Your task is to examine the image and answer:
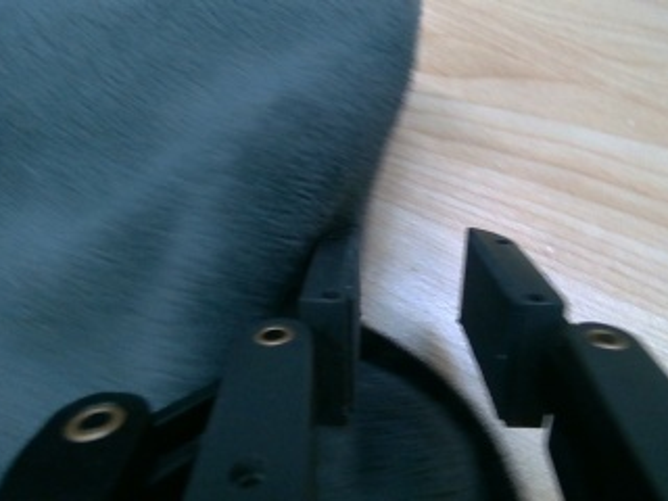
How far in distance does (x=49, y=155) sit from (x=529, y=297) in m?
0.13

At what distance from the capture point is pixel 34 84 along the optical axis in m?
0.14

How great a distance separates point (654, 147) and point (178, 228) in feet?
0.51

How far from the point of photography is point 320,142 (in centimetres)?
9.5

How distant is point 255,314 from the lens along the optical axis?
0.312ft

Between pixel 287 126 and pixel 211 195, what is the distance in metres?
0.02

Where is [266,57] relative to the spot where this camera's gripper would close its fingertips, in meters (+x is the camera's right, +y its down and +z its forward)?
(-0.036, -0.057, 0.008)

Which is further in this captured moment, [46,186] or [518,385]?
[46,186]

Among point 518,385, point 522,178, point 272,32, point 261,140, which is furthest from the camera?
point 522,178

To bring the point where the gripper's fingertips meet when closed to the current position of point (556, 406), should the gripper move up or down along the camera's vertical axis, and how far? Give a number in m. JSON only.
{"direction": "down", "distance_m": 0.018}

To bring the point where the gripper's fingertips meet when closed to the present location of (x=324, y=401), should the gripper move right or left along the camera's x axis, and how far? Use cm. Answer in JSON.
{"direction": "left", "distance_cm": 2.1}

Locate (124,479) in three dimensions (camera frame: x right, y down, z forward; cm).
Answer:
(-2.3, 2.5, 5.2)

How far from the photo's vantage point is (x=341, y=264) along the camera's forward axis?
0.285ft

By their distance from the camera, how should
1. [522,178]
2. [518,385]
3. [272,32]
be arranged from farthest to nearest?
[522,178] → [272,32] → [518,385]

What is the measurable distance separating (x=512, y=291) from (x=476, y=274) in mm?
15

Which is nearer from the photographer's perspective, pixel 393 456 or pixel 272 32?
pixel 393 456

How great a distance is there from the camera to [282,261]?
0.10m

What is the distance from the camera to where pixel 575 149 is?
149 mm

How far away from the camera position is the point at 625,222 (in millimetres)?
135

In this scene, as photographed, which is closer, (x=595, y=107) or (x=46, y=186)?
(x=46, y=186)

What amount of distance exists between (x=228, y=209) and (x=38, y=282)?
5.7 cm

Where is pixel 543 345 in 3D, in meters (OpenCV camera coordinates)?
(0.034, 0.016, 0.072)

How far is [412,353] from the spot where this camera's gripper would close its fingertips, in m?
0.02

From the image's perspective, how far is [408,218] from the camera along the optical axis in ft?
0.45

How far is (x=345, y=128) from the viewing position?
0.10 metres

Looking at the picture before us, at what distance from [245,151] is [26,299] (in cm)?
6.5

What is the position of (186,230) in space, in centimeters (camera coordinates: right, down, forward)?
(-3.0, -0.4, 9.7)
